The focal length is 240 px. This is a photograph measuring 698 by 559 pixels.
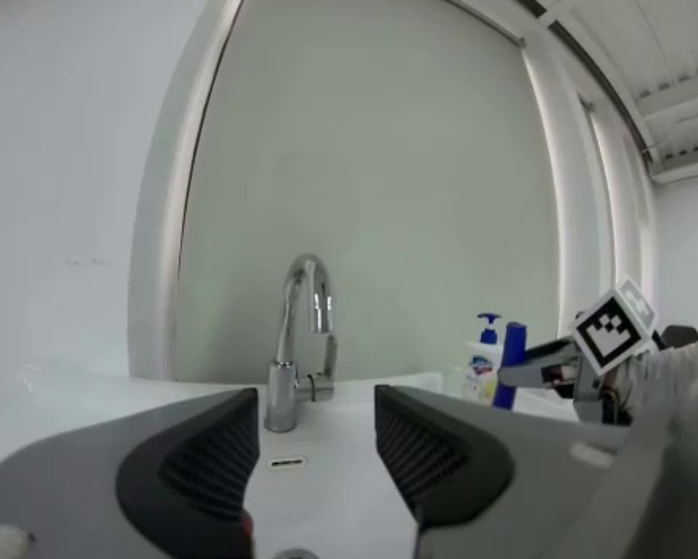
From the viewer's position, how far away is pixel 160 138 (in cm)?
31.0

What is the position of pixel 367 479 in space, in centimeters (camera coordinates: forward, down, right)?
(28.8, 28.4, 3.6)

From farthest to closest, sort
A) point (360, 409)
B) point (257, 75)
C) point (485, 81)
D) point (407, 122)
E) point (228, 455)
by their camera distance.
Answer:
point (485, 81)
point (407, 122)
point (257, 75)
point (360, 409)
point (228, 455)

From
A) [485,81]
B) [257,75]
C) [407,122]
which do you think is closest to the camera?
[257,75]

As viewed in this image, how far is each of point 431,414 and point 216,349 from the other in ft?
1.69

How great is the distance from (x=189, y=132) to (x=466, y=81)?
1.03 m

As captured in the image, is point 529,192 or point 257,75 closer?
point 257,75

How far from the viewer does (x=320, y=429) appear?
1.069ft

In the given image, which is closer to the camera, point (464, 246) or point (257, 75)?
point (257, 75)

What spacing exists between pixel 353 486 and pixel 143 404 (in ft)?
1.09

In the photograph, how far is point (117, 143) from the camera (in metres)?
0.26

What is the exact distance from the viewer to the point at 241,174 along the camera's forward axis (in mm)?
483

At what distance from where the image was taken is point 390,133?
2.052 feet

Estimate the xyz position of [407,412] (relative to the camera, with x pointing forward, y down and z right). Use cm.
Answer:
(7.7, 4.5, 2.1)

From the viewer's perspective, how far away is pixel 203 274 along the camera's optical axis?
0.46m

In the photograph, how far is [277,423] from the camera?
30.3cm

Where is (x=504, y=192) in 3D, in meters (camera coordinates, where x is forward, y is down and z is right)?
(0.799, -0.315, 0.583)

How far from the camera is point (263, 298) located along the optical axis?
501 millimetres

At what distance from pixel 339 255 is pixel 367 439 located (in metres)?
0.39

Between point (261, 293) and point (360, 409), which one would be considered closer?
point (360, 409)

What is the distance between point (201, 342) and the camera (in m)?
0.45

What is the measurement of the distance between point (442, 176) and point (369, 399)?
0.65m

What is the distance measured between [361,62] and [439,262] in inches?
26.31
